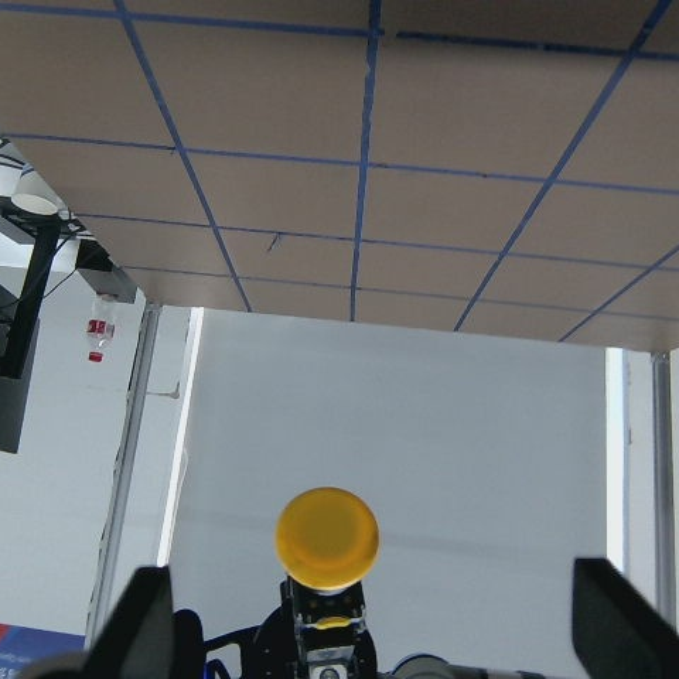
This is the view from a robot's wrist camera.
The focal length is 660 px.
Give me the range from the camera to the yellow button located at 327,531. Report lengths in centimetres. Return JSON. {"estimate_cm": 31.1}
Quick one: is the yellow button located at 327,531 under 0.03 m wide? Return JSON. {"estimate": false}
